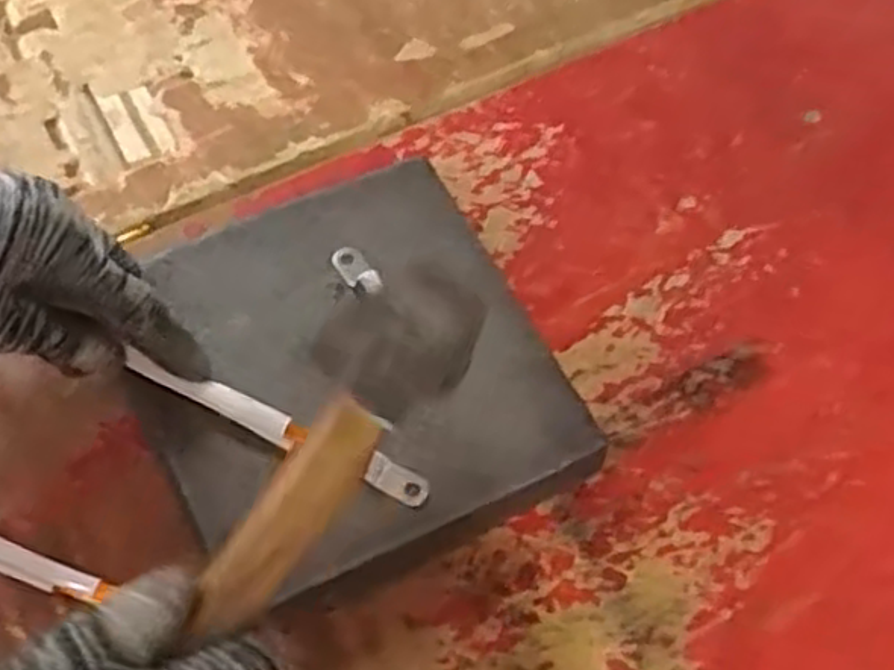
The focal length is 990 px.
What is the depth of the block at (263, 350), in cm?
42.3
